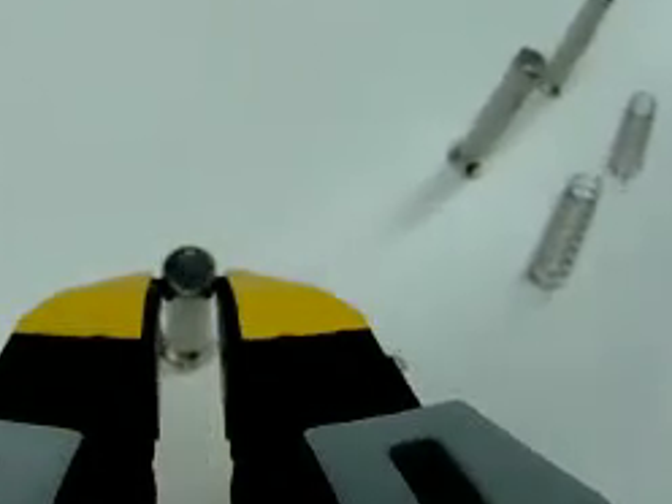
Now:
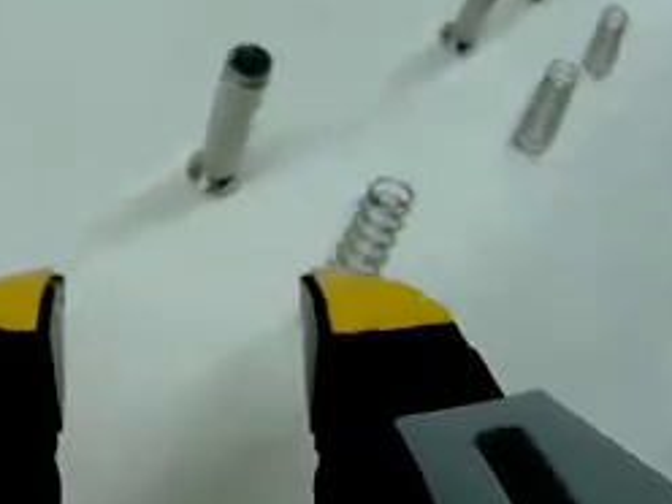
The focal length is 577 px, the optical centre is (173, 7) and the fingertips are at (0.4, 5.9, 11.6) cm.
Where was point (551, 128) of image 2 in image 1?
[570, 254]
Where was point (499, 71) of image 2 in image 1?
[513, 189]
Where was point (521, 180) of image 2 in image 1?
[535, 318]
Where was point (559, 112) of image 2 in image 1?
[580, 233]
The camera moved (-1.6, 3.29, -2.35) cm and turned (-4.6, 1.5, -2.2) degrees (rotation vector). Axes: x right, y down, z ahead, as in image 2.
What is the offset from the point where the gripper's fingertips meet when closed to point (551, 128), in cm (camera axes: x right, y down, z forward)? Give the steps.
In image 1: (570, 254)
Lens distortion: too large to triangulate
Depth by eye ~ 19.2 cm
Right of the camera ~ 15.2 cm
Down from the camera ~ 4.9 cm
Offset = (right, down, depth) - fingertips = (15.2, 4.9, 19.2) - (0.4, 5.9, 11.6) = (14.8, -1.0, 7.6) cm
Would closing now pinch that exact spot? no
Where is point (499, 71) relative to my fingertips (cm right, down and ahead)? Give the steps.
In image 1: (513, 189)
Lens distortion: too large to triangulate
Depth by eye ~ 22.1 cm
Right of the camera ~ 14.2 cm
Down from the camera ~ 2.8 cm
Offset = (right, down, depth) - fingertips = (14.2, 2.8, 22.1) - (0.4, 5.9, 11.6) = (13.8, -3.1, 10.5) cm
Would closing now pinch that exact spot? no
